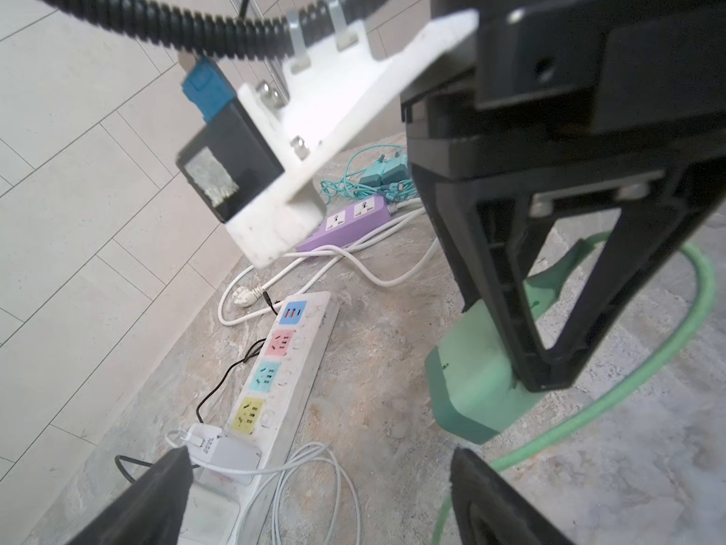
On screen, relative to the purple power strip at (353,222), is the white power strip at (270,405) up or down?
down

would the gripper's fingertips end up short of the white power strip at (270,405) after going 31 cm forward? Yes or no?
no

To come in line with the gripper, should the white power strip at (270,405) be moved right or left in this photo?
right

How should the gripper move laterally to back off from the purple power strip at (353,222): to the right or to the left?
left

